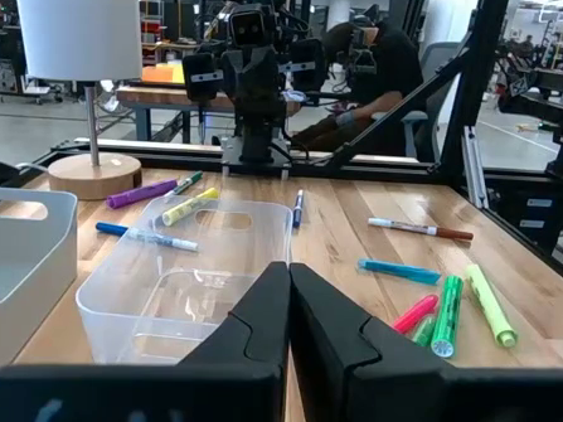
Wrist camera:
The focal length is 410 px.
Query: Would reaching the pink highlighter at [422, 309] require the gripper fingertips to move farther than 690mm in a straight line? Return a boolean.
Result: False
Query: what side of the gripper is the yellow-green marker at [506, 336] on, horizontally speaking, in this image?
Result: Right.
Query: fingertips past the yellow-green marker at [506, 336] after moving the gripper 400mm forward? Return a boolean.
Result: True
